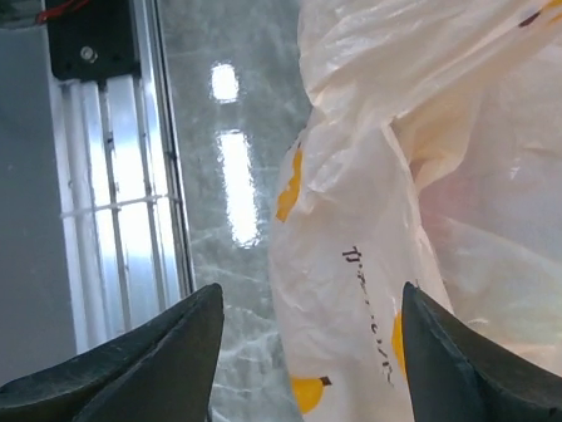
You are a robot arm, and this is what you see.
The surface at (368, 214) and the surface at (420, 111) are 41 millimeters apart.
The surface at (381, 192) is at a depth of 171 millimeters.
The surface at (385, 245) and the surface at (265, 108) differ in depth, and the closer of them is the surface at (385, 245).
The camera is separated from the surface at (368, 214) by 181 millimeters.
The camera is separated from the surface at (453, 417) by 83 millimeters.
